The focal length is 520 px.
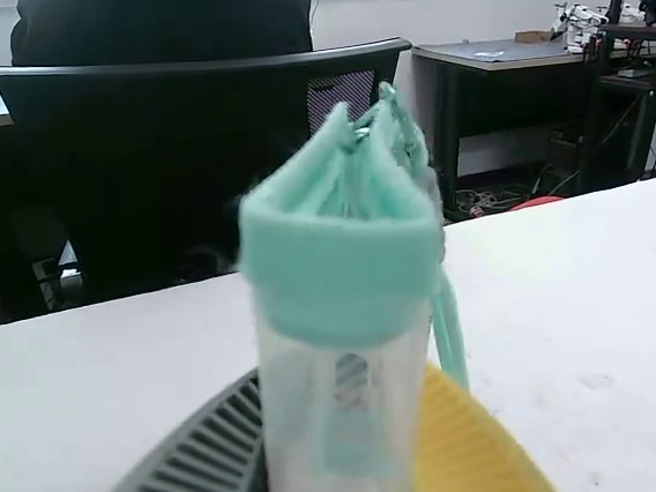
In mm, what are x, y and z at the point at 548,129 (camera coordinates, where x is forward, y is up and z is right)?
(2741, 610, 1158)

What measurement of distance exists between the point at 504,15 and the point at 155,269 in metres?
2.52

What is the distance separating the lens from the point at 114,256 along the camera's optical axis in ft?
2.36

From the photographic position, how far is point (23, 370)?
0.42 metres

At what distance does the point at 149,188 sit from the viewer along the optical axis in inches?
25.56

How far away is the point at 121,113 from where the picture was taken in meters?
0.57

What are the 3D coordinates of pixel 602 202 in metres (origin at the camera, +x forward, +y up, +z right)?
(0.634, 0.053, 0.336)

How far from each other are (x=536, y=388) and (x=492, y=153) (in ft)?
8.33

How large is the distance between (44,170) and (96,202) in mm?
66

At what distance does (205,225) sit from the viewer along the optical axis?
0.71 meters

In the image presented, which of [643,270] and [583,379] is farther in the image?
[643,270]

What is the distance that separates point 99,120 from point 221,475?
52.9 centimetres

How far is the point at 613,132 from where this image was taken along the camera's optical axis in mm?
2264

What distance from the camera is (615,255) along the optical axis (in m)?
0.52

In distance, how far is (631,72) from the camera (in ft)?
6.83

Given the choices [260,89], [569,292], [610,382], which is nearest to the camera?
[610,382]

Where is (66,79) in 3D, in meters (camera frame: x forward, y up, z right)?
(0.528, 0.164, -0.258)

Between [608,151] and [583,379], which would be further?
[608,151]

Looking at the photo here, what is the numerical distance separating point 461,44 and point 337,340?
9.078 ft

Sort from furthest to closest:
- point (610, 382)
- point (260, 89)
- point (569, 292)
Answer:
point (260, 89) → point (569, 292) → point (610, 382)

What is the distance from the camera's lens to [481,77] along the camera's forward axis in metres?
2.50

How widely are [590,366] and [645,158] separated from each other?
6.832ft
